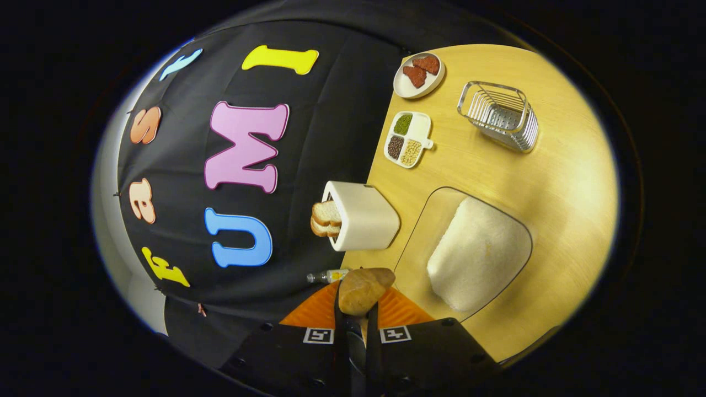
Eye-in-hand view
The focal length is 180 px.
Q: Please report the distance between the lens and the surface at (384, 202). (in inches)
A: The camera is 18.6 in from the surface at (384, 202).
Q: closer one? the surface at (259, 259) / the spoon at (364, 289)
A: It's the spoon at (364, 289).
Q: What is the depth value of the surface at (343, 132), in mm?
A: 612 mm from the camera.
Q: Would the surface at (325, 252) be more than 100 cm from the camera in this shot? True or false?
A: False.
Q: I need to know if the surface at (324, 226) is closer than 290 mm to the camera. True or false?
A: False.
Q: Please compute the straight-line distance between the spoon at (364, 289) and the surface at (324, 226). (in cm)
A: About 34.2 cm, straight-line.
